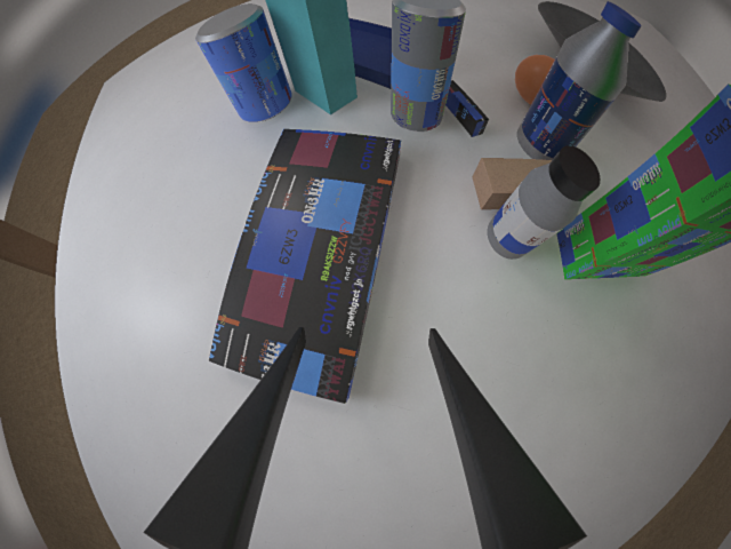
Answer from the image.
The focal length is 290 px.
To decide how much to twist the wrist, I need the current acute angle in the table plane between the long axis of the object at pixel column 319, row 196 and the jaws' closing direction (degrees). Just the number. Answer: 78
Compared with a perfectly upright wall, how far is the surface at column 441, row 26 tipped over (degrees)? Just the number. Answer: 0
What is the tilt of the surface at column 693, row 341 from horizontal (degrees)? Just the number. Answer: 0
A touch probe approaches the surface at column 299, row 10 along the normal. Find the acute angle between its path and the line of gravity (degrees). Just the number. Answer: 90
